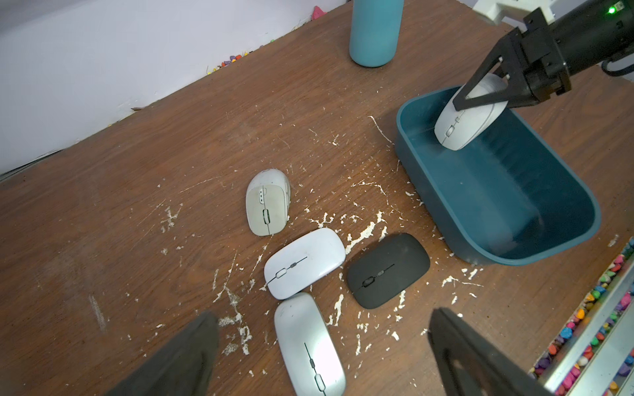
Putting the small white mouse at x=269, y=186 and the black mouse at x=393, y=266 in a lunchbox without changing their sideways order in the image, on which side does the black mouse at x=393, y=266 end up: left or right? right
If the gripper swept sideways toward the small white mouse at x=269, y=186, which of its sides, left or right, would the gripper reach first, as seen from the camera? right
